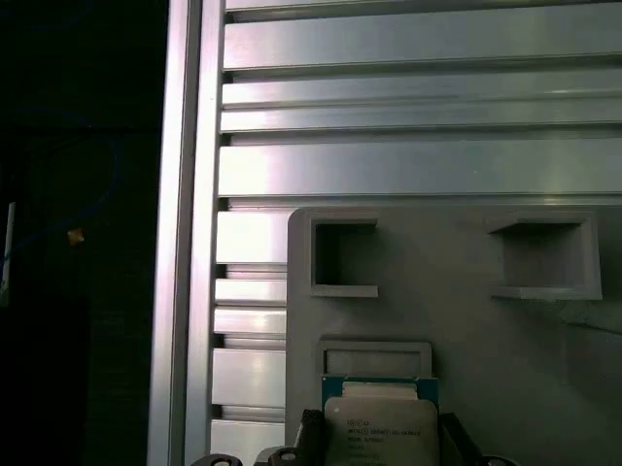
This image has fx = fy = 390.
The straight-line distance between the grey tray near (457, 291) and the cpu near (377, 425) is 9.0 centimeters.
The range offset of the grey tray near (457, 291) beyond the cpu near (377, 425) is 6.5 centimeters.
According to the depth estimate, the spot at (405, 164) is 21.3 centimeters from the camera.
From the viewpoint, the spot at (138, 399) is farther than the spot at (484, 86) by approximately 88.8 centimeters.
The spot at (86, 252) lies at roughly 112.6 centimeters from the camera.
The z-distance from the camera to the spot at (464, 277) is 19.4 centimeters.
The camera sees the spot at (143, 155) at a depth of 113.2 centimeters.
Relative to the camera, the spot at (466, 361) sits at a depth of 19.1 centimeters.
